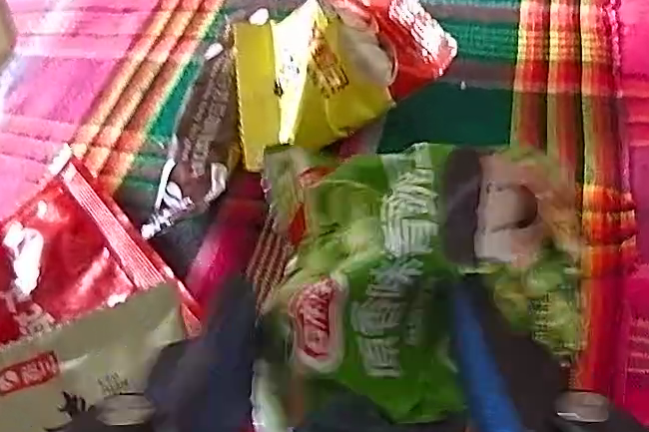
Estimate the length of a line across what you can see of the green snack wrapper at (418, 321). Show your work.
Actual span: about 5.5 cm
Edges: (411, 146), (422, 420)
Span in the image = sqrt((422 - 411)^2 + (420 - 146)^2) = 274 px
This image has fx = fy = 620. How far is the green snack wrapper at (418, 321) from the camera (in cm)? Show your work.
Distance from the camera = focal length * actual span / span in the image = 620 * 5.5 / 274 = 12.4 cm
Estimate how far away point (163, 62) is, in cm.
21.5
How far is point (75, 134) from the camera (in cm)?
19.8
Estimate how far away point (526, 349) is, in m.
0.092
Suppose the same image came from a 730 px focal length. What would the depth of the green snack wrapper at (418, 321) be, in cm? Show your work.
Distance from the camera = focal length * actual span / span in the image = 730 * 5.5 / 274 = 14.7 cm
